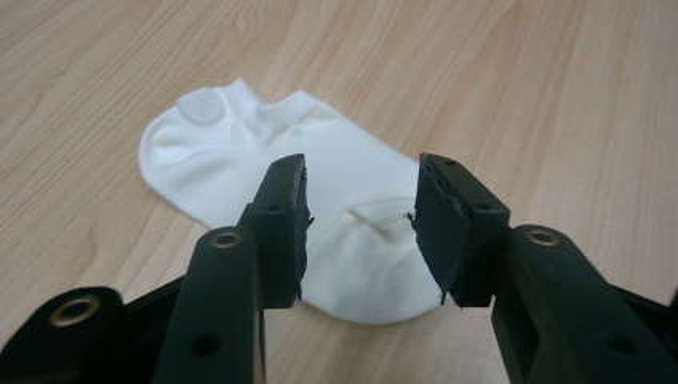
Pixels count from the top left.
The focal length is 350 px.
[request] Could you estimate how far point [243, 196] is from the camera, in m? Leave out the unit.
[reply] 0.164
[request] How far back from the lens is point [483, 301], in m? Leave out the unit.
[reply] 0.082
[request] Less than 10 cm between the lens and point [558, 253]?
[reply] yep
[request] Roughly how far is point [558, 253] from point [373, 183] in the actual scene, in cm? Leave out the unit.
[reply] 10.1
